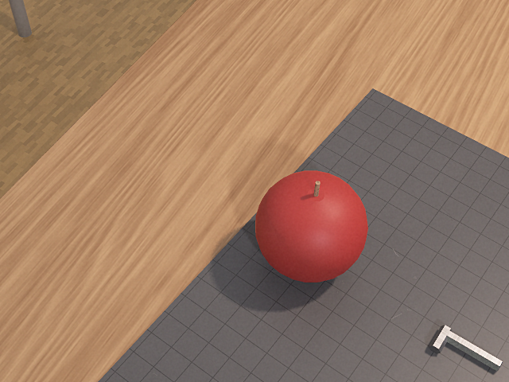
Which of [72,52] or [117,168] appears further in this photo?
[72,52]

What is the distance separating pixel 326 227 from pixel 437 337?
0.286 feet

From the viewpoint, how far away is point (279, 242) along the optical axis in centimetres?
38.8

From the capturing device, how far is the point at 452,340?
15.62 inches

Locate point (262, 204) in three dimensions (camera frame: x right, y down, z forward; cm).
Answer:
(0.4, 0.8, 40.3)

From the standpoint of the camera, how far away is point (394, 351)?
1.304 ft

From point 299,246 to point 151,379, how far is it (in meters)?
0.103

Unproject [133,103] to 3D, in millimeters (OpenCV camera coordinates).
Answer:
(-83, -60, 508)

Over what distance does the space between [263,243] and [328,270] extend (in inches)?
1.49

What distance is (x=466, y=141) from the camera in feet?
1.618

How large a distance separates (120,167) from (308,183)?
139 mm

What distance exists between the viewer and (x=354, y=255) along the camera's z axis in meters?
0.395

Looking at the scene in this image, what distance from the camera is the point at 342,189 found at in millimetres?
396

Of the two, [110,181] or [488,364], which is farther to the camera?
[110,181]

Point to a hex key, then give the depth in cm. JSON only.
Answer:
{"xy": [464, 346], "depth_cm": 39.4}

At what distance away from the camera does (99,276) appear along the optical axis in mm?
423

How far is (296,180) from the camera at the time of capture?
0.398 meters

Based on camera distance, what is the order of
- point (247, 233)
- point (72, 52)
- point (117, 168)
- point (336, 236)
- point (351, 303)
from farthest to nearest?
point (72, 52)
point (117, 168)
point (247, 233)
point (351, 303)
point (336, 236)
